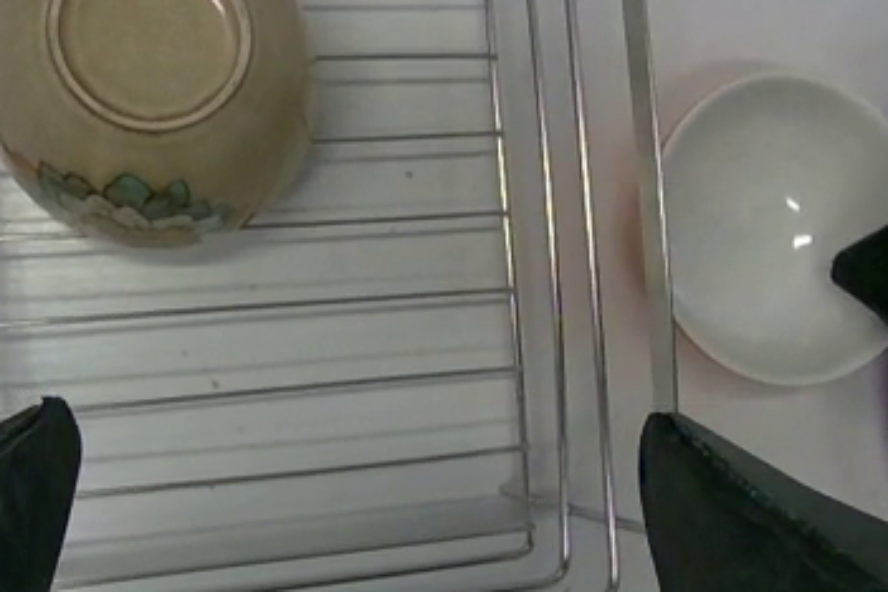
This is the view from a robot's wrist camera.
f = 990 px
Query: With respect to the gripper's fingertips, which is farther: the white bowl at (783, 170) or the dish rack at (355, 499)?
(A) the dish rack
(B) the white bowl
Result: B
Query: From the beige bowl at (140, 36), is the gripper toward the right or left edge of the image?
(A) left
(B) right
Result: B
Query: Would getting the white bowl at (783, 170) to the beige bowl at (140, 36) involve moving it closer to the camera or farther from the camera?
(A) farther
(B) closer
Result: B
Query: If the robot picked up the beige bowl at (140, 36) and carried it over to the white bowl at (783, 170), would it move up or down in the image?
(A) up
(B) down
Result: B
